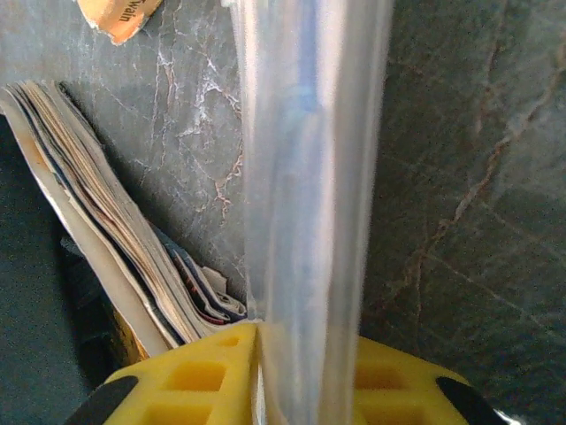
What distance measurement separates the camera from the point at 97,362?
21.9 centimetres

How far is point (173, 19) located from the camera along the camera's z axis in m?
0.124

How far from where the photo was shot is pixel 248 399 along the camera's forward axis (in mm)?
65

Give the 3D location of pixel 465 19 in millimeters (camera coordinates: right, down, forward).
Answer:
(34, -36, 64)

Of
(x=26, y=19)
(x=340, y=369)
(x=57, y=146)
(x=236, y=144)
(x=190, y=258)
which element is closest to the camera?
(x=340, y=369)

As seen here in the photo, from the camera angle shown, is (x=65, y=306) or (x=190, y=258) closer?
(x=190, y=258)

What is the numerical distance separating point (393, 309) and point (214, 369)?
4.7cm

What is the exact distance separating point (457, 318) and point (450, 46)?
5.8 centimetres

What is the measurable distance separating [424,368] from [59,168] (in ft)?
0.568

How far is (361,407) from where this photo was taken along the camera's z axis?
0.056 meters

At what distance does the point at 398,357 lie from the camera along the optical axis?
0.235 ft

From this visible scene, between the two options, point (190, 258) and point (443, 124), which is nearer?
point (443, 124)

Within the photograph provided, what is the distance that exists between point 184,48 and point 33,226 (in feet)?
0.476

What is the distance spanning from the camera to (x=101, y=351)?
0.748 feet

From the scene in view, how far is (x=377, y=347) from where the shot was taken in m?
0.076

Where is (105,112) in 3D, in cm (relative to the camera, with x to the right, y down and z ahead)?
(-9.6, -5.1, 18.2)

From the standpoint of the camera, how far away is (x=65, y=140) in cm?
17.7
